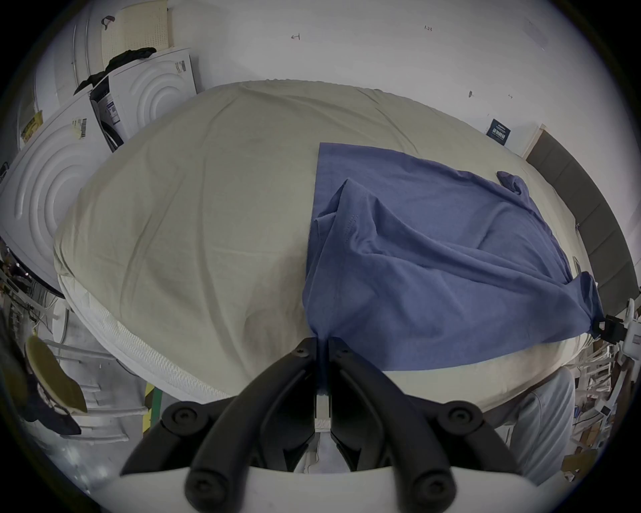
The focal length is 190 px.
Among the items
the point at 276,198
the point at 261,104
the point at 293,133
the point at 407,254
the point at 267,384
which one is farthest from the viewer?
the point at 261,104

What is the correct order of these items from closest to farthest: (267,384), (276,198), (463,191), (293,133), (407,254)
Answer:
(267,384), (407,254), (276,198), (463,191), (293,133)

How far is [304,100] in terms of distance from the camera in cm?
40.1

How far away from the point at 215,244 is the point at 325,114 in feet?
1.23

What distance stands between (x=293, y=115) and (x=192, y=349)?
443 millimetres

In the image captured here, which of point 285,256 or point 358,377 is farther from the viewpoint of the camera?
point 285,256

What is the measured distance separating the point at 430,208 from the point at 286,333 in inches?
8.67

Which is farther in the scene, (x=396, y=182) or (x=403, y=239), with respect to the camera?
(x=396, y=182)

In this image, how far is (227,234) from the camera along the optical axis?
7.07 inches

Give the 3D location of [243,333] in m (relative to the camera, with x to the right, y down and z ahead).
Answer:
(-0.062, 0.061, 0.137)

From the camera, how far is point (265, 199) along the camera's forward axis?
0.21 m

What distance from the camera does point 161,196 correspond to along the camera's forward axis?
20.4 cm

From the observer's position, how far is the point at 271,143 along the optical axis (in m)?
0.27

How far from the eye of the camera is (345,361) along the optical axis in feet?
0.26

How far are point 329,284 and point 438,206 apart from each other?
0.620ft

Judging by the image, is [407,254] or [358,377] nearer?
[358,377]

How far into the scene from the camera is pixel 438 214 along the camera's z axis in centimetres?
21.0

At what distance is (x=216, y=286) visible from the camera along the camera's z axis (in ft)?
0.50

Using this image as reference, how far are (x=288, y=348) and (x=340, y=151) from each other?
0.27 meters

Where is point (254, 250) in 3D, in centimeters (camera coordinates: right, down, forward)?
(-6.3, -0.6, 17.3)

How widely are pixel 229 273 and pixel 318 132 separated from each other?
0.944 feet

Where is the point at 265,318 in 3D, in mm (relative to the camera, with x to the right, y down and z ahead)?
(-45, 49, 145)

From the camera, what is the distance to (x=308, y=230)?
0.19 m
